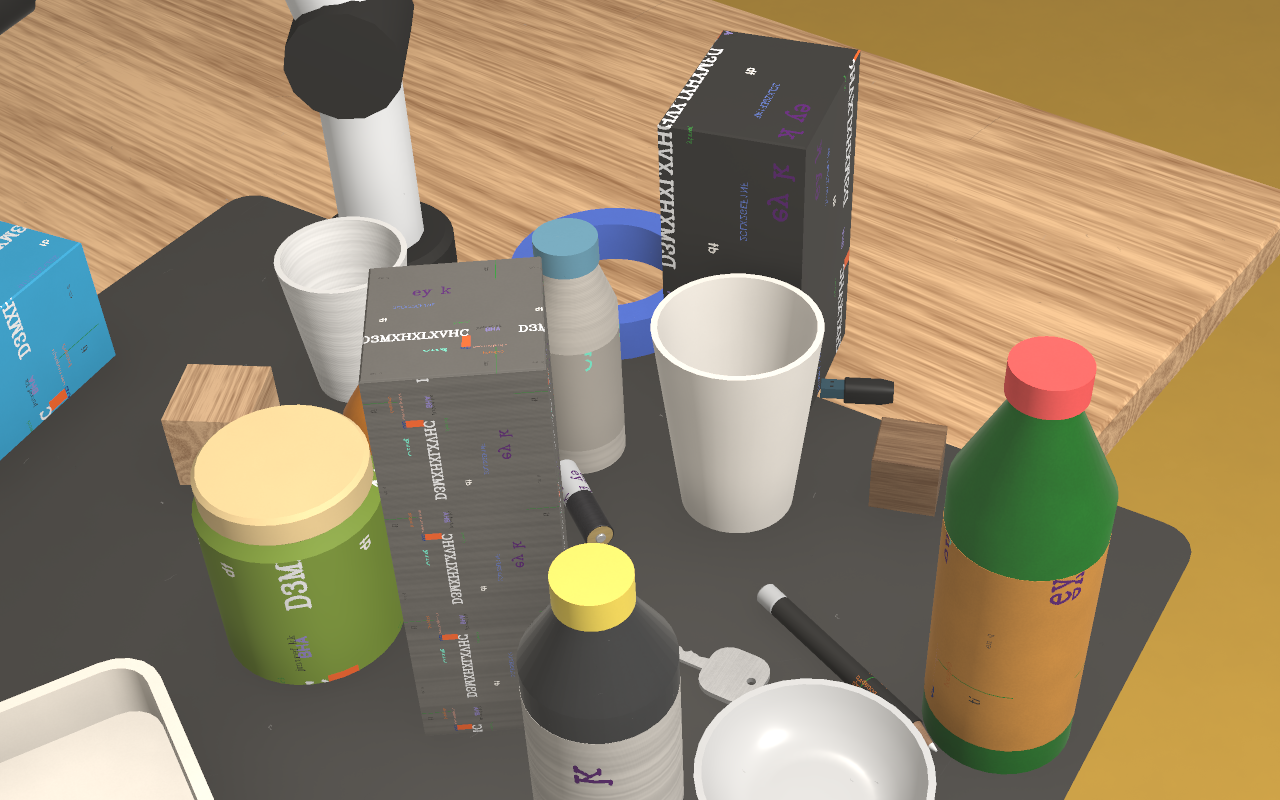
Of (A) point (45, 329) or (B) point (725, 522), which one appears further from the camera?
(A) point (45, 329)

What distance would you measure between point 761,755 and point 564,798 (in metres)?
0.10

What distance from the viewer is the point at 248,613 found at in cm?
69.0

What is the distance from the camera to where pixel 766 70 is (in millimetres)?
771

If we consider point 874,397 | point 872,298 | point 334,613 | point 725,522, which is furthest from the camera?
point 872,298

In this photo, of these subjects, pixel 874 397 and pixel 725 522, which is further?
pixel 874 397

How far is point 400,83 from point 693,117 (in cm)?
16.9

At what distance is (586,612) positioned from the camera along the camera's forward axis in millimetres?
567

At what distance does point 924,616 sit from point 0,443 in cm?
46.4

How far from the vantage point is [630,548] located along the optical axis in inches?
30.61

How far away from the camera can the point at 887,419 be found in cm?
79.3

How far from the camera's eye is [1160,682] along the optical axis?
59.27 inches

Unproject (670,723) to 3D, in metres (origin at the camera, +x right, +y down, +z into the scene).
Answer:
(0.011, 0.118, 0.605)

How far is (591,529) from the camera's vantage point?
76.9cm

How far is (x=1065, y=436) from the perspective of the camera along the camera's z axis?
57.8 centimetres

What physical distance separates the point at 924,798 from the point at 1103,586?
163 mm

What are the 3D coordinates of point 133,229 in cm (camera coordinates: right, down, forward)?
(-30.3, -10.2, 99.7)
